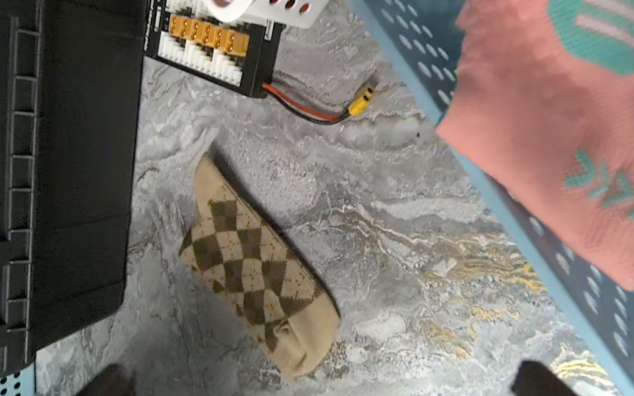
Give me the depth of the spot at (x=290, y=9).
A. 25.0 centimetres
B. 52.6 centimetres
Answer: A
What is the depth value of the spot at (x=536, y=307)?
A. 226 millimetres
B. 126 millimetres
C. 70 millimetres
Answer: A
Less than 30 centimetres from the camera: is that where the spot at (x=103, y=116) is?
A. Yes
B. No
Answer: B
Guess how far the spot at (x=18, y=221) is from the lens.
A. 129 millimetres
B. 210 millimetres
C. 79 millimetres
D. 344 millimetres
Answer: D
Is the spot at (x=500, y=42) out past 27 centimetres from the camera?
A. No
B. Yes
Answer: A
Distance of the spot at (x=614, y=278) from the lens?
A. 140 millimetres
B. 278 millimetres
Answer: A
